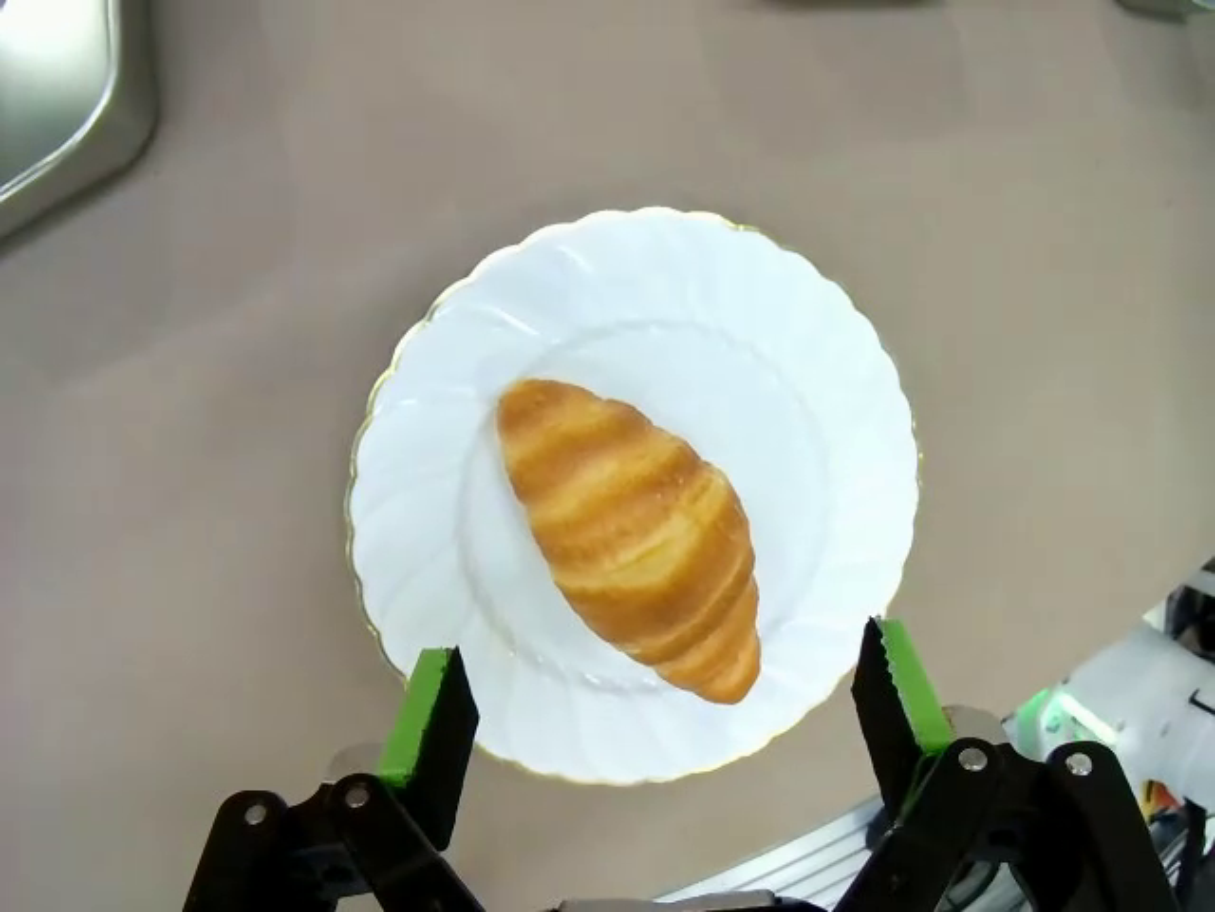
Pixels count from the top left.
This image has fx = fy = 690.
Determine the 3D coordinates of the croissant in the camera frame, defined as x right, y down, z forward, and express them in cm.
Answer: (1.0, 1.9, 21.8)
